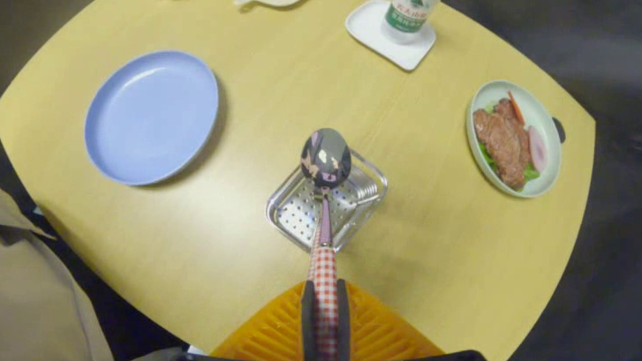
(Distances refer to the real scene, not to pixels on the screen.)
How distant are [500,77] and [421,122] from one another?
8.52 inches

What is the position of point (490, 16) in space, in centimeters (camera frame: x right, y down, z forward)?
(36.2, -40.3, 44.3)

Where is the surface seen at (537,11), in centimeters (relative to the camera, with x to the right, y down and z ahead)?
(43.5, -38.9, 35.5)

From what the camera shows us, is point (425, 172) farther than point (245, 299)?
Yes

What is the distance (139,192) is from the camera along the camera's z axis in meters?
0.336

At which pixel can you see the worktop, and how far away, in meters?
[288, 81], 0.376 meters

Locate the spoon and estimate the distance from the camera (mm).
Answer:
(323, 184), 204 mm

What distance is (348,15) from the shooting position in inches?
16.22

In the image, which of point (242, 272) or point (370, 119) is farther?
point (370, 119)

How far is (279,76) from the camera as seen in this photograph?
377mm

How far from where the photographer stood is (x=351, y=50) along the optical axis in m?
0.396

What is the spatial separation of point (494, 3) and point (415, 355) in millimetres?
676

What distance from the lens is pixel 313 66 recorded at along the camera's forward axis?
0.384 m

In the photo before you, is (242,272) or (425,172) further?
(425,172)

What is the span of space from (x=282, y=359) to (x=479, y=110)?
418 mm

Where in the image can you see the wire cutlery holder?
[367, 196]

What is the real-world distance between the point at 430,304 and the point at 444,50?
0.454 metres

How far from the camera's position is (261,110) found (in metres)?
0.365

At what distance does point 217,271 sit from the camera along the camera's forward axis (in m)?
0.326

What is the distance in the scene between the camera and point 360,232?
0.344m
